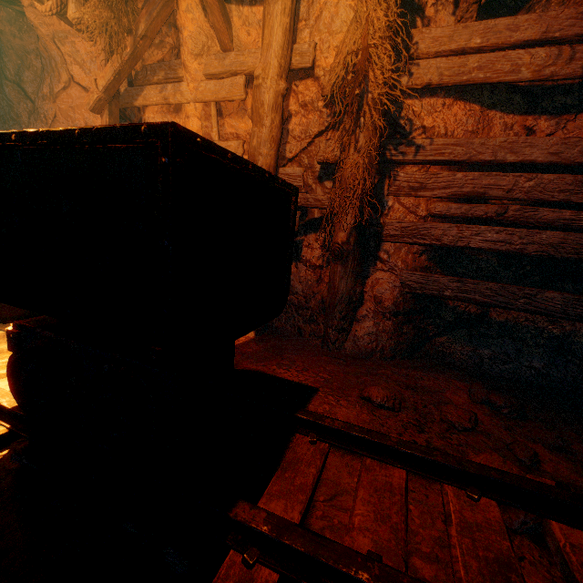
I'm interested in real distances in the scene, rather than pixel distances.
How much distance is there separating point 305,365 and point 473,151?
8.52ft

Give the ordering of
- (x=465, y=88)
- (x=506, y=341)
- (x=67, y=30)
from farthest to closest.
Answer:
(x=67, y=30) → (x=506, y=341) → (x=465, y=88)

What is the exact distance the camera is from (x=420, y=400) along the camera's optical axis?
2.46 meters

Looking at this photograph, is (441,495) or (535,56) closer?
(441,495)

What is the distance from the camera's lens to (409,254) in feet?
10.3

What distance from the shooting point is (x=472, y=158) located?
279 cm

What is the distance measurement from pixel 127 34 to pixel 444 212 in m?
4.33

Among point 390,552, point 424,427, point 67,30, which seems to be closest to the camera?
point 390,552

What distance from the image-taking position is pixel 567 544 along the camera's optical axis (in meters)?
1.21

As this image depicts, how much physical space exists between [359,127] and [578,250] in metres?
2.27

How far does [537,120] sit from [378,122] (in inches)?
63.9

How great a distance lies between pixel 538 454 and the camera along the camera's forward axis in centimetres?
210

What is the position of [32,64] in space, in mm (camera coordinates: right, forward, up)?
(-4688, 5273, 4112)

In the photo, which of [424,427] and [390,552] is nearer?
[390,552]

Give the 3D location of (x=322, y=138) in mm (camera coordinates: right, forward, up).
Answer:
(364, 3480, 1833)

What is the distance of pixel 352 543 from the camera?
1141 mm

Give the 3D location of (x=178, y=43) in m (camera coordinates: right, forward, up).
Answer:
(-1.43, 3.69, 3.15)

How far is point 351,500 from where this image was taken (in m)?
1.42

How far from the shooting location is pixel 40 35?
4.57 meters

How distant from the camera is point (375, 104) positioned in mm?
2756

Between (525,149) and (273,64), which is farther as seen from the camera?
(273,64)

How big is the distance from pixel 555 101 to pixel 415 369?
293cm

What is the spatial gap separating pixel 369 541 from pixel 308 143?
12.1 ft
